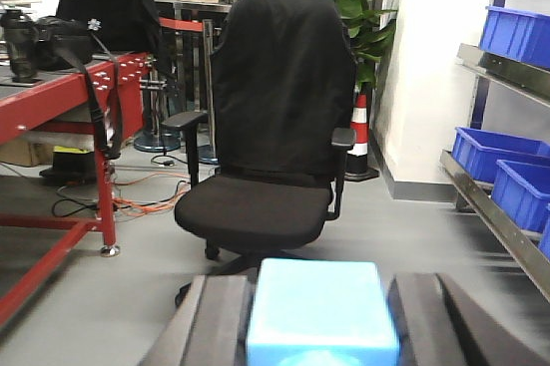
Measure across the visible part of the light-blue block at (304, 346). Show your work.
Actual size ≈ 2.6 cm
Opposite edges: (247, 346), (398, 346)
Size in the image = 398 - 247 = 151 px
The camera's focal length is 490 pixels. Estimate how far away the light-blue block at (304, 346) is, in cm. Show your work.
Distance from the camera = focal length * actual size / size in the image = 490 * 2.6 / 151 = 8.4 cm
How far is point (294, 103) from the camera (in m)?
1.903
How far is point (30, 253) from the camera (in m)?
2.003
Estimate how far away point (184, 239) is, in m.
2.210
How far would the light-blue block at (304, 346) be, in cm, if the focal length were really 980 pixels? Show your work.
Distance from the camera = focal length * actual size / size in the image = 980 * 2.6 / 151 = 16.9 cm
